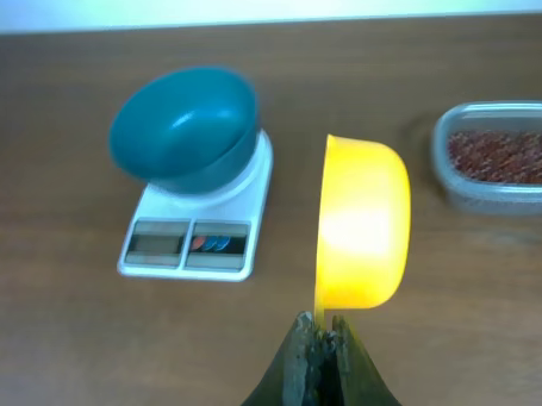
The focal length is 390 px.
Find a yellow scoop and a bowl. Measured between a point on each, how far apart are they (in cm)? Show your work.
Yellow scoop: pixel (363, 226), depth ≈ 10.0 cm
Bowl: pixel (186, 125), depth ≈ 50.2 cm
Offset in the image plane ≈ 21.5 cm
Depth offset = 50.2 - 10.0 = 40.2 cm
Total distance = √(offset in the image plane² + depth offset²) = √(21.5² + 40.2²) = 45.6 cm
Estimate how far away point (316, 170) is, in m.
0.499
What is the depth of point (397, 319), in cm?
38.5
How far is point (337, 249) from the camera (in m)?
0.099
